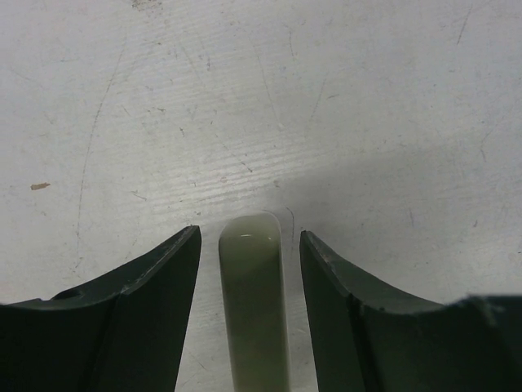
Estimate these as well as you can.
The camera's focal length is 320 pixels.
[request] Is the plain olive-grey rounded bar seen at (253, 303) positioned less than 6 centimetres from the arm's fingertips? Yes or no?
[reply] yes
